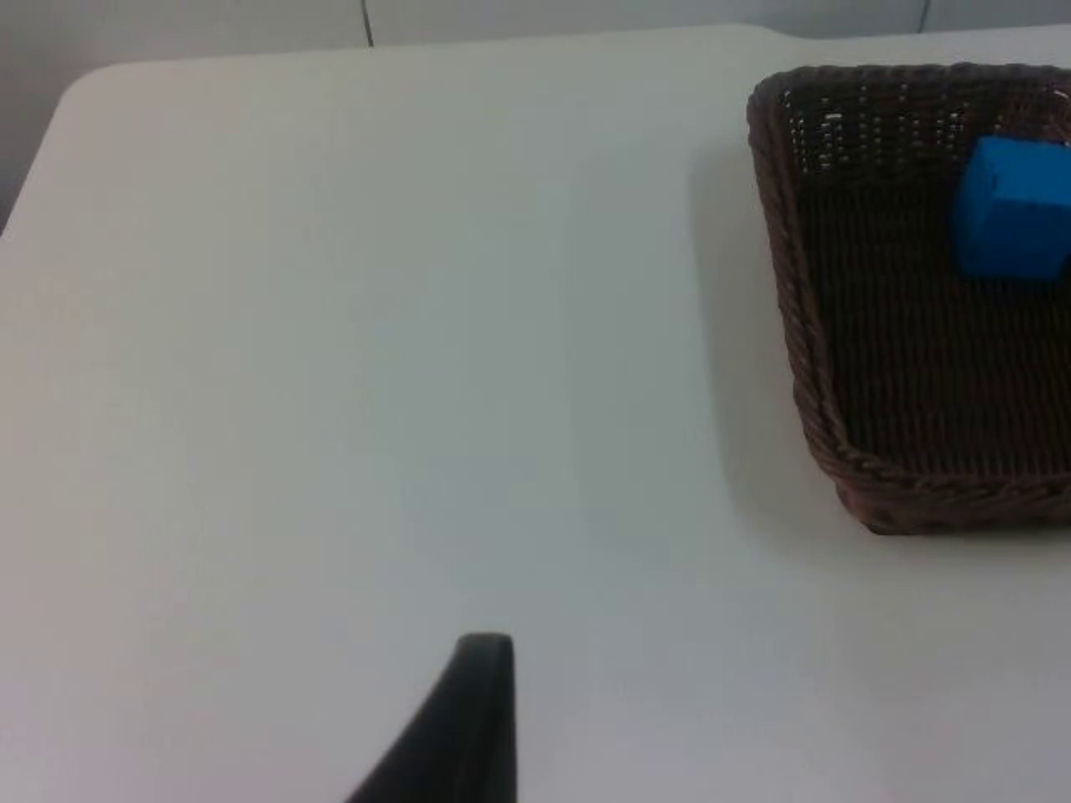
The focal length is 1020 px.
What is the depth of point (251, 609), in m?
0.451
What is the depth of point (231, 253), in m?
0.602
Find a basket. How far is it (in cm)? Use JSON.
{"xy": [820, 419], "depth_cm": 42.0}
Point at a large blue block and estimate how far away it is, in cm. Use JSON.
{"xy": [1014, 208], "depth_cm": 50.5}
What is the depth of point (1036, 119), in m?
0.574
